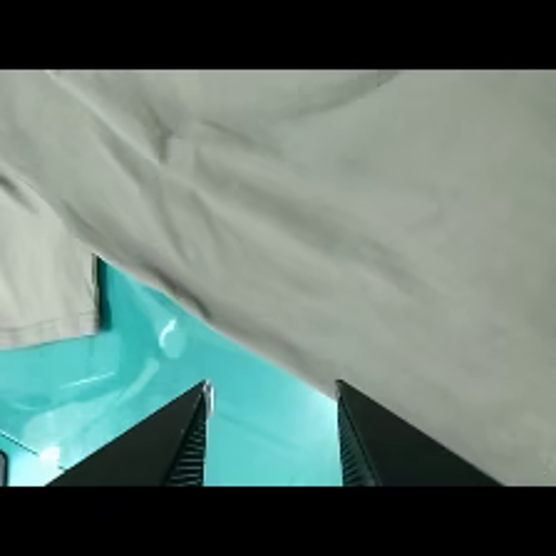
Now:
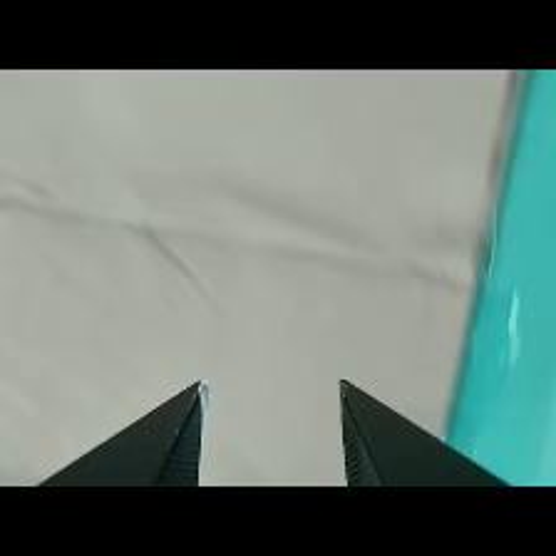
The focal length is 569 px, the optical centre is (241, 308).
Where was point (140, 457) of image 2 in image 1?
on the gripper
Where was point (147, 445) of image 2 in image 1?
on the gripper
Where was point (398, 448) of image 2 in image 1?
on the gripper
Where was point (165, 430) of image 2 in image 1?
on the gripper
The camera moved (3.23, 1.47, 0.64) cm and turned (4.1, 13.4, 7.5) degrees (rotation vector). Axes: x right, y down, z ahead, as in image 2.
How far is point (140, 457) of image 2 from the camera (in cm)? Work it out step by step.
Match in image 1: it moves with the camera, so can't triangulate
Depth by eye ≈ 11.7 cm
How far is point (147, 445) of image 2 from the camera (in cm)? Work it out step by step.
Match in image 1: it moves with the camera, so can't triangulate
Depth by eye ≈ 12.3 cm
